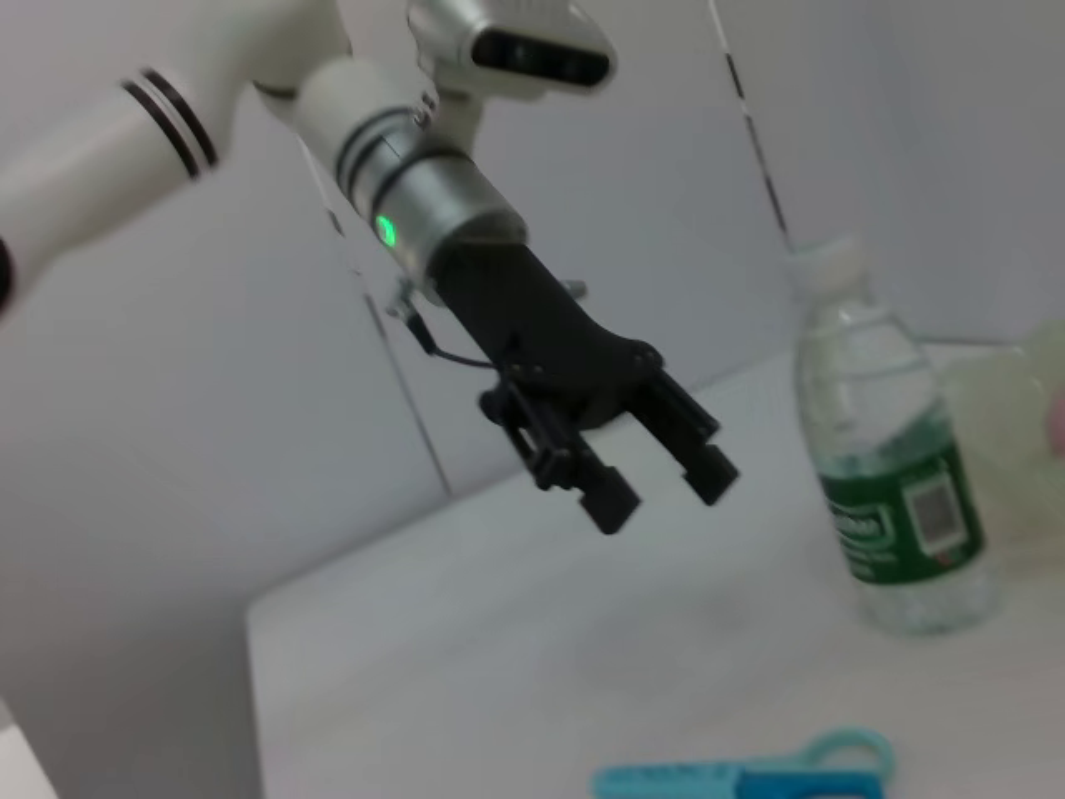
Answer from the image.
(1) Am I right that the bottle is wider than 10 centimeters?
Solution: No
